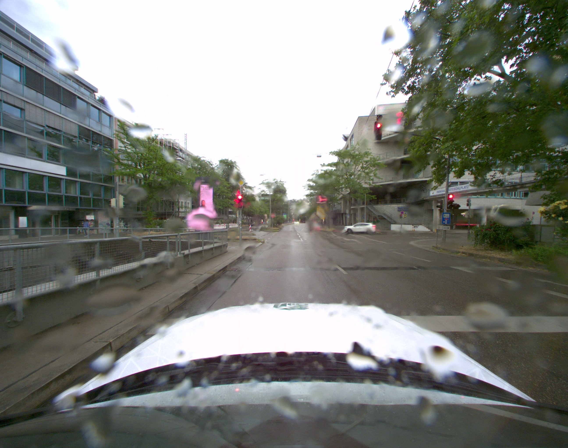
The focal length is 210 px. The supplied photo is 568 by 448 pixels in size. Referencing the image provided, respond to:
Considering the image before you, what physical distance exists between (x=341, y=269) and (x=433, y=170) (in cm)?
1255

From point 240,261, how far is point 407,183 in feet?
134

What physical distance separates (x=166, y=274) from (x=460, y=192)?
99.1ft

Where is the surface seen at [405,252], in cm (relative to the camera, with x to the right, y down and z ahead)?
(601, 152, 1088)

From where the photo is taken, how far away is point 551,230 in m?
7.19

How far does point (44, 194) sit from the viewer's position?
2029 centimetres

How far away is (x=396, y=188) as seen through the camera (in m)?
45.5

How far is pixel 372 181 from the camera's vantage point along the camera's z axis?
42.0 m

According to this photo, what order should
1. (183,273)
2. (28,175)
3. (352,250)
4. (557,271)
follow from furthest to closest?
(28,175), (352,250), (557,271), (183,273)

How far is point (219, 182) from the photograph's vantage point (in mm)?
53270

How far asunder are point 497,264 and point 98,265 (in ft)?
37.8

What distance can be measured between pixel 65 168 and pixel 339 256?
29.2 meters

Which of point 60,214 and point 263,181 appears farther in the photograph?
point 263,181

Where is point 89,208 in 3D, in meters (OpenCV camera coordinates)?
(-23.40, -1.67, 25.08)

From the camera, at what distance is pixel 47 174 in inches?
805

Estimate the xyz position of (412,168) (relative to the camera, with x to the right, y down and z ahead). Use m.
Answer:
(8.78, -3.76, 14.94)

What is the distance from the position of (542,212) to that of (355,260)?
636cm

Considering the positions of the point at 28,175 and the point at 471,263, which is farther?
the point at 28,175

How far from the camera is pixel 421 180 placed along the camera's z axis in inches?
1440

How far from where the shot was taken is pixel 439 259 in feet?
28.7

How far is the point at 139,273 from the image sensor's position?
4476 millimetres

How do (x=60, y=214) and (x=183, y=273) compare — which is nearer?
(x=183, y=273)

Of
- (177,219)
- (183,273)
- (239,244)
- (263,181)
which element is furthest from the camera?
(263,181)
